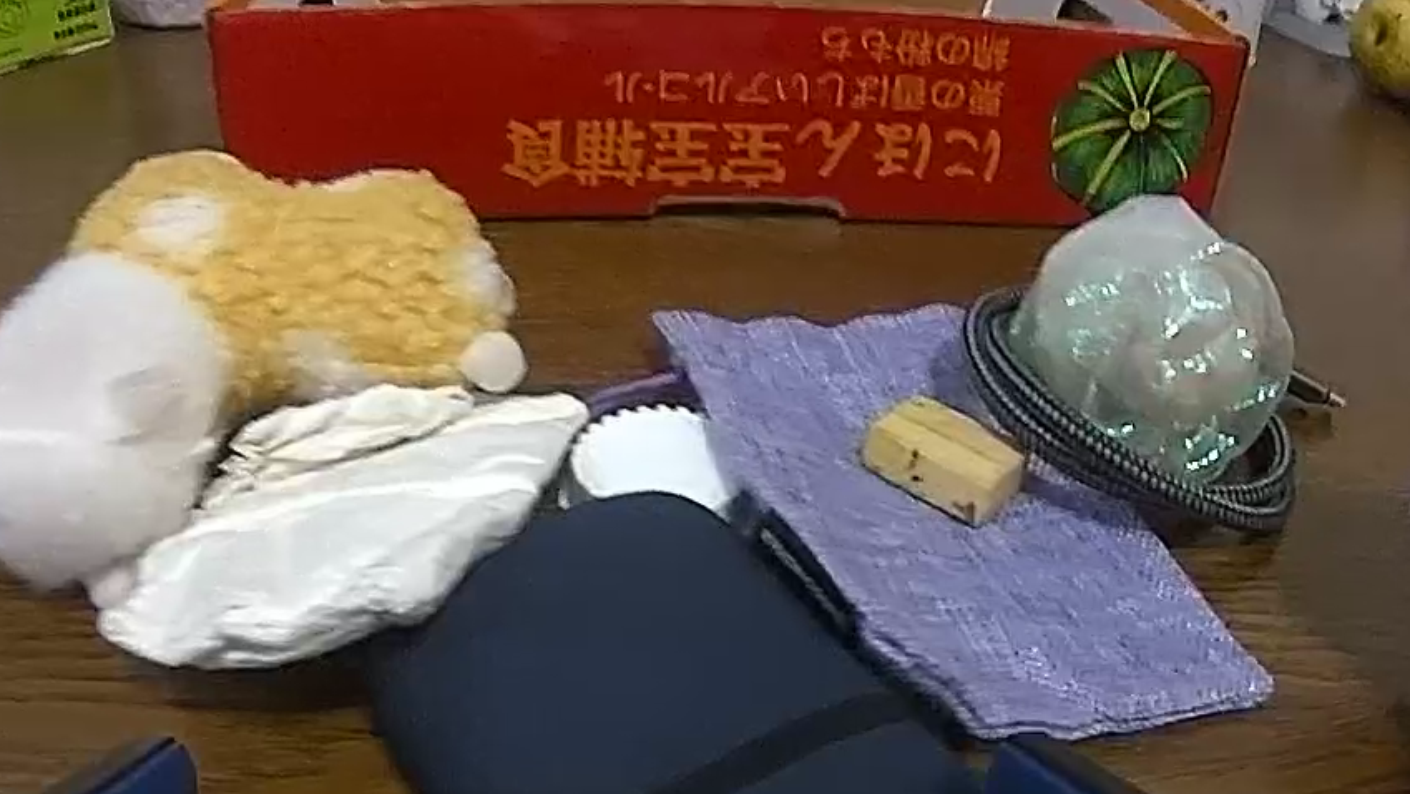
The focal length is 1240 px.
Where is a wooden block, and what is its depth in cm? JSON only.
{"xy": [935, 452], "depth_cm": 25.3}
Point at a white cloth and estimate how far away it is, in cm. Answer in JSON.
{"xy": [346, 512], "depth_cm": 20.4}
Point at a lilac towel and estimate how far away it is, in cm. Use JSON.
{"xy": [1057, 618], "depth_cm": 22.6}
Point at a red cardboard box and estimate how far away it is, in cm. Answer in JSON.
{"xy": [567, 55], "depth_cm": 34.3}
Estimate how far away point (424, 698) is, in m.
0.185
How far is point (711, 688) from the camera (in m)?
0.176
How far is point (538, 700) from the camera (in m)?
0.178
